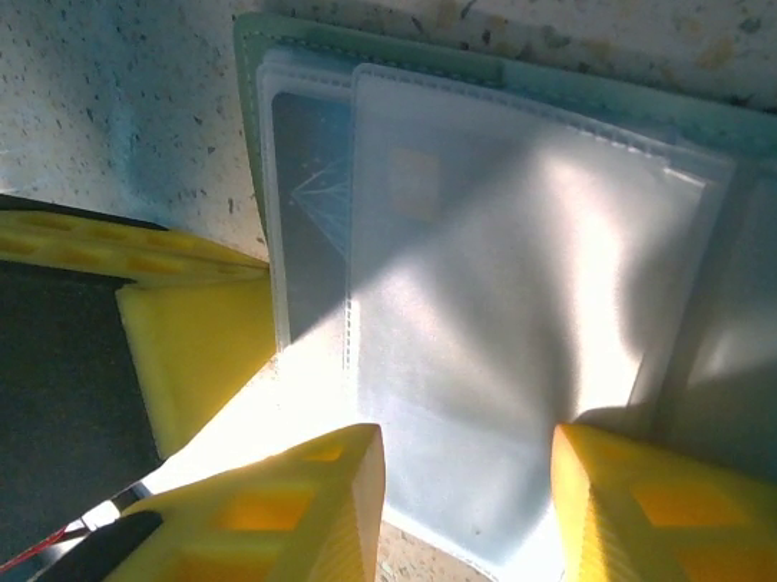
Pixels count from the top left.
<question>To switch this shot from landscape to portrait, suppose you rotate it a quarter turn to the right, clockwise. Would the dark card at (308, 181) then sit above or below the top sleeve at (488, 296)?</question>
<answer>above</answer>
<question>Asked which side of the top sleeve at (488, 296) the dark card at (308, 181) is on, which answer would be the truth, right or left?</question>
<answer>left</answer>
